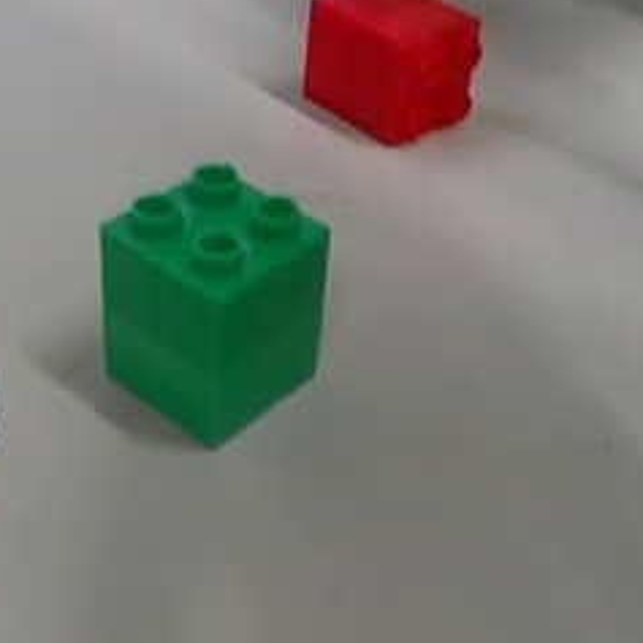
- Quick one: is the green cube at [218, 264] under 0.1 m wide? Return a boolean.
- True
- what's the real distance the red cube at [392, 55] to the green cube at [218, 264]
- 0.123 m
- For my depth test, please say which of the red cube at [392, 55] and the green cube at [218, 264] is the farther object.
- The red cube
